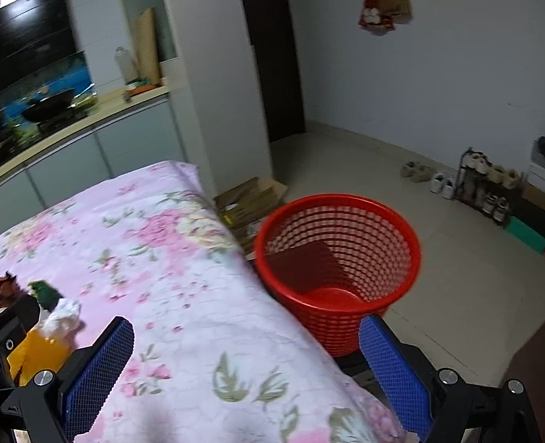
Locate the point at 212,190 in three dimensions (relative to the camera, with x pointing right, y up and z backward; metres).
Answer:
(-0.277, 0.147, -1.273)

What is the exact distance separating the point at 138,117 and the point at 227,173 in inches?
19.58

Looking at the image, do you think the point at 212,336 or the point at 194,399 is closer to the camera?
the point at 194,399

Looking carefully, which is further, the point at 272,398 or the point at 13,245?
the point at 13,245

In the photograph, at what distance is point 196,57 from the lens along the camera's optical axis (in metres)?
0.92

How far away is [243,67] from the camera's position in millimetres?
1058

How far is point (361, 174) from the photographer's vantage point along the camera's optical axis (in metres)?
1.81

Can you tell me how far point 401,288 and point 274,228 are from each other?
0.611 feet

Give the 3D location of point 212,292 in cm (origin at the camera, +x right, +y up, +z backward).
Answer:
(-5.9, -7.0, -26.7)

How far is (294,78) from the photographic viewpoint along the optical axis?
7.408 ft

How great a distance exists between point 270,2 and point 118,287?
94.49 inches

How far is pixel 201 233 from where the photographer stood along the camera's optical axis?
0.35 m

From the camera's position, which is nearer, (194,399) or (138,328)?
(194,399)

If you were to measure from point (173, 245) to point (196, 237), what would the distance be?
3.0 cm

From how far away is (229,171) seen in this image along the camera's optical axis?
1253 mm

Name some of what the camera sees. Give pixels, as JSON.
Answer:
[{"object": "red mesh basket", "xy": [336, 262]}]

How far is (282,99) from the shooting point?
2296 mm

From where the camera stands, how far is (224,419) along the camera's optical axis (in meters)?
0.17
